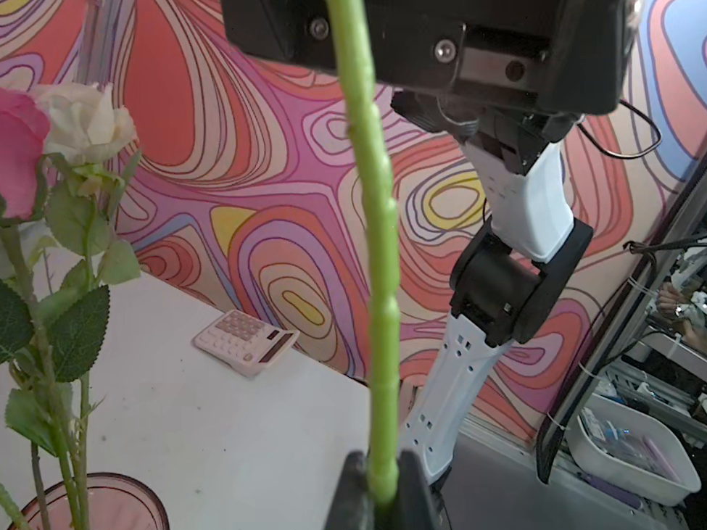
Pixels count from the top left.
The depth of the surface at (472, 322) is 496 millimetres.
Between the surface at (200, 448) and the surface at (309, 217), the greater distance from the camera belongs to the surface at (309, 217).
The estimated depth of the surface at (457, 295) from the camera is 503 millimetres.
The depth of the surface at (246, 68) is 823 millimetres.
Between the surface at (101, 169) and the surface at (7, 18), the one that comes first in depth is the surface at (101, 169).
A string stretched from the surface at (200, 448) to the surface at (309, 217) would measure 387 millimetres.
